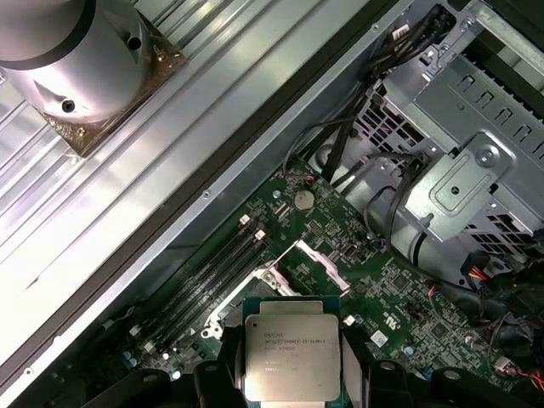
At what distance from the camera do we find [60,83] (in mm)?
305

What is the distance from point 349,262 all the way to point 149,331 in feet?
0.670

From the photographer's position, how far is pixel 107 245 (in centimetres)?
36.2

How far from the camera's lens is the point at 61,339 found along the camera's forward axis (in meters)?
0.183

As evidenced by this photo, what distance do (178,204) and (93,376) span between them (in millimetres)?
247

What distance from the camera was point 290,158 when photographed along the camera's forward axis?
1.107 feet

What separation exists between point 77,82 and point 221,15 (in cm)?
17.5

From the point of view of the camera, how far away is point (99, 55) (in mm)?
299

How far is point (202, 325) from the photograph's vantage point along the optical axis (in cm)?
32.6

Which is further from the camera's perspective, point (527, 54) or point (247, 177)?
point (247, 177)

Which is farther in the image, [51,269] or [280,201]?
[51,269]

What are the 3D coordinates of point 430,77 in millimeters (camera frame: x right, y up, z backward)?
(95, 79, -200)

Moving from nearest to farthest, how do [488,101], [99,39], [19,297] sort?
[488,101] < [99,39] < [19,297]

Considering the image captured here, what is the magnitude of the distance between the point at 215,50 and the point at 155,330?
11.98 inches

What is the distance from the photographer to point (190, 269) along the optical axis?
1.087 feet

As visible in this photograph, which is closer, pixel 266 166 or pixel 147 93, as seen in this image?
pixel 266 166

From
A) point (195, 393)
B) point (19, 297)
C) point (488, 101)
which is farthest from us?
point (19, 297)

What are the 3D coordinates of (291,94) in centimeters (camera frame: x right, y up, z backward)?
(1.1, 6.5, -19.1)

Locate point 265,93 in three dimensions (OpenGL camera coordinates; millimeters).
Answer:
(-7, 128, -371)

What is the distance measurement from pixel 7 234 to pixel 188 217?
1.002 ft

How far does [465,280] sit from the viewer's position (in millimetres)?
336

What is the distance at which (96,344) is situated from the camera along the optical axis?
300mm

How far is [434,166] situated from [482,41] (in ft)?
0.314
